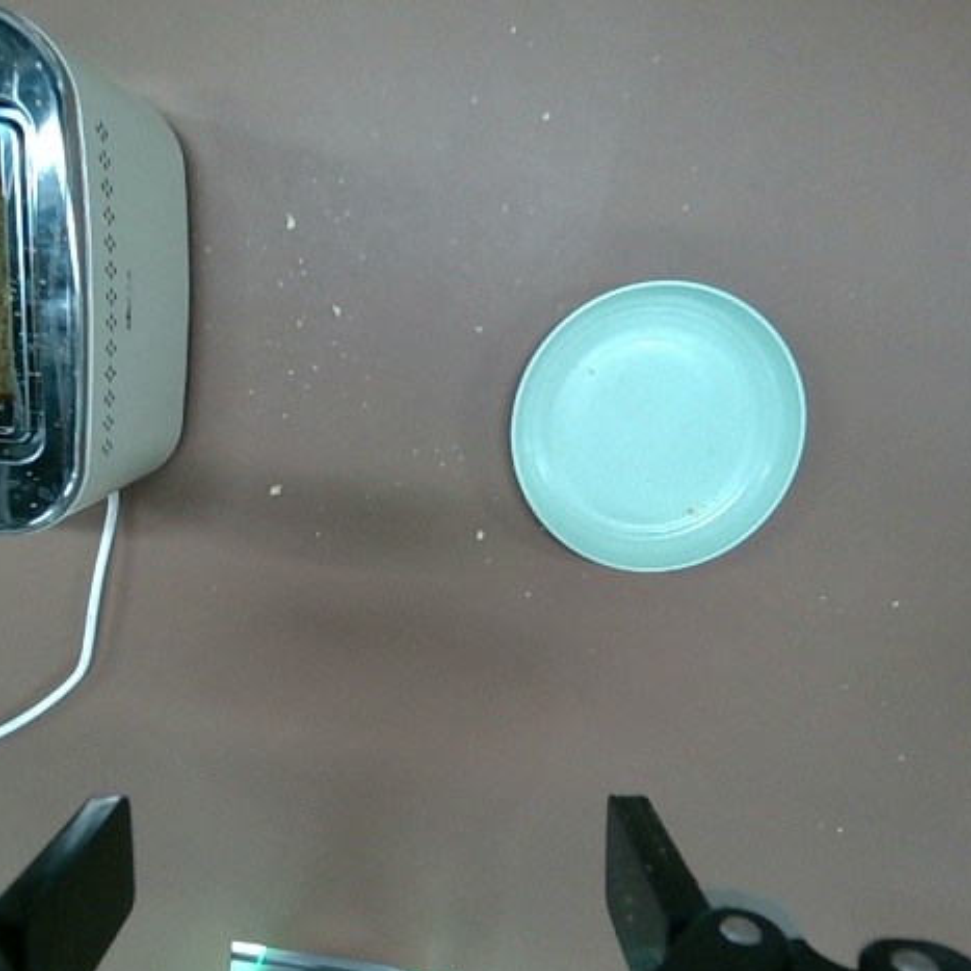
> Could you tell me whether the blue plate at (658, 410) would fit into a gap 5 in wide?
No
